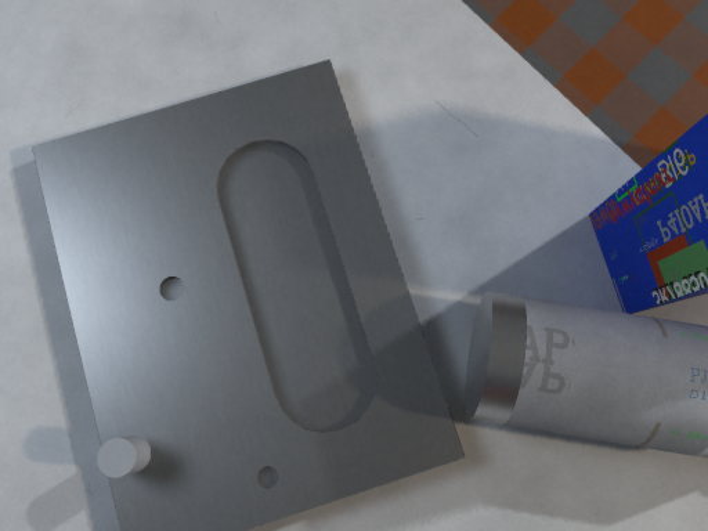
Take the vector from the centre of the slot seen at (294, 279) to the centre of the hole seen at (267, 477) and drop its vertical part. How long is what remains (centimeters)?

about 9.7cm

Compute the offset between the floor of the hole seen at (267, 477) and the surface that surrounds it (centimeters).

about 0.4cm

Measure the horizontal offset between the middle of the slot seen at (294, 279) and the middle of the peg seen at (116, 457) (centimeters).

about 11.4cm

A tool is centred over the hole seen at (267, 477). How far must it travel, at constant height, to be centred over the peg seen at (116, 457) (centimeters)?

about 6.6cm

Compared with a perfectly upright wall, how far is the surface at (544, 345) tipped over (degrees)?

about 79°

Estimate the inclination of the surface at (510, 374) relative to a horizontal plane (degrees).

about 18°

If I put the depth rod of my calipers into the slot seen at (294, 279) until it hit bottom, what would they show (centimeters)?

about 0.6cm

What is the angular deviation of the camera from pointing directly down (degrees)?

about 12°

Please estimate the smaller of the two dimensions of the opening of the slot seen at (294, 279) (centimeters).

about 5.1cm

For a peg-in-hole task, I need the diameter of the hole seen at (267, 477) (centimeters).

about 1.0cm

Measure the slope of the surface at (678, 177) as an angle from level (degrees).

about 90°

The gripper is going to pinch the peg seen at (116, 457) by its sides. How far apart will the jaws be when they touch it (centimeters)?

about 1.7cm

